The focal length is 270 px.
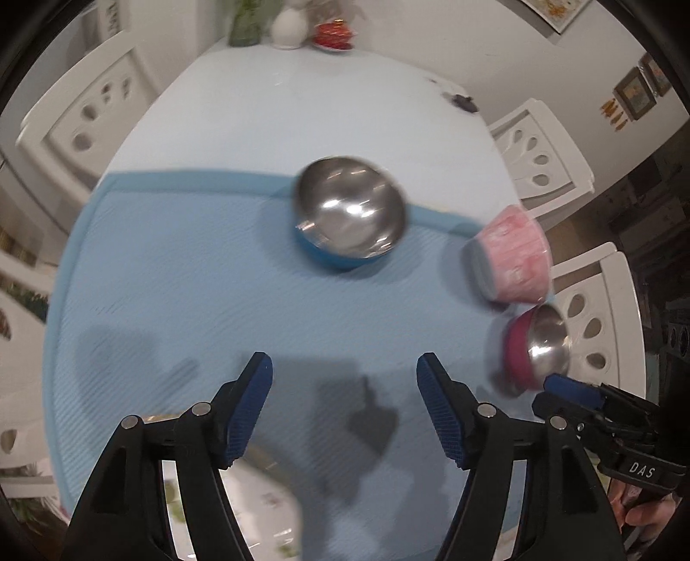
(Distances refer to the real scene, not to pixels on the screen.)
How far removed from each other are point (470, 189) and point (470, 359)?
291 mm

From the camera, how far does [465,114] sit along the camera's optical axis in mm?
523

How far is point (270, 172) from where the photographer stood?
30.6cm

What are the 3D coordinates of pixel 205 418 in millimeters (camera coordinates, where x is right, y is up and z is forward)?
(-44, -42, 69)

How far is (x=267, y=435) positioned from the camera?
209 millimetres

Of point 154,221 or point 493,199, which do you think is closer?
point 154,221

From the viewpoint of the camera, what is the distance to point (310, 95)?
1.273 feet

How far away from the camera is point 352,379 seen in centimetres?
24.8

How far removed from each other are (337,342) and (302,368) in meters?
0.043

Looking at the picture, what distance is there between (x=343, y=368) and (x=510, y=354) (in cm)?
21.7

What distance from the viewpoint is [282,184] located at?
0.959 feet

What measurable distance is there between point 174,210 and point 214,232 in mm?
63

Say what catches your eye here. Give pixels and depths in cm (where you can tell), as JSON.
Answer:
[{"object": "blue mat", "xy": [172, 276], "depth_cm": 23.1}, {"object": "pink bowl", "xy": [512, 255], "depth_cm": 24.5}, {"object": "white jar", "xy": [289, 26]}, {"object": "green vase", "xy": [245, 21]}, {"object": "dish", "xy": [334, 34]}, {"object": "white floral plate", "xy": [258, 508]}]

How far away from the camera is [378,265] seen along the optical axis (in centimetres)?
29.4

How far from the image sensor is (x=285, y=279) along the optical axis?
26.3 cm

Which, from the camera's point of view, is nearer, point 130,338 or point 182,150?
point 130,338

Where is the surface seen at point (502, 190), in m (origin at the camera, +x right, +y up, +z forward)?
(0.326, 0.197, 0.437)

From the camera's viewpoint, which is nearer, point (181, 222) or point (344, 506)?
point (344, 506)
